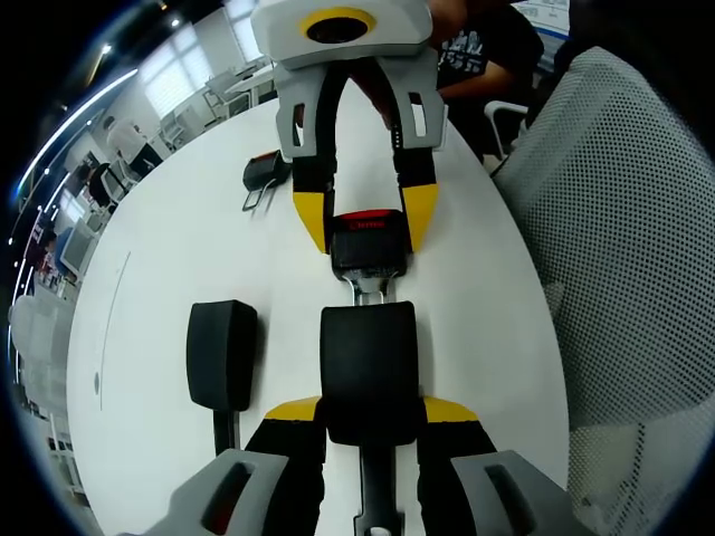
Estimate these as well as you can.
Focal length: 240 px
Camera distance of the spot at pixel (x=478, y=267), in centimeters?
It's about 14.9cm away.
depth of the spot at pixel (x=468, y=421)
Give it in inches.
Roughly 3.0in from the viewpoint.
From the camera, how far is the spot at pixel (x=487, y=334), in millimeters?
That's 129mm.
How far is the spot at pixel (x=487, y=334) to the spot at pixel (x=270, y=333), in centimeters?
About 14.0cm, straight-line.
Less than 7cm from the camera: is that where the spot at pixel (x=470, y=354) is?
No.
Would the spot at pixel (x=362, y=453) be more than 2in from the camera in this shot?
Yes.
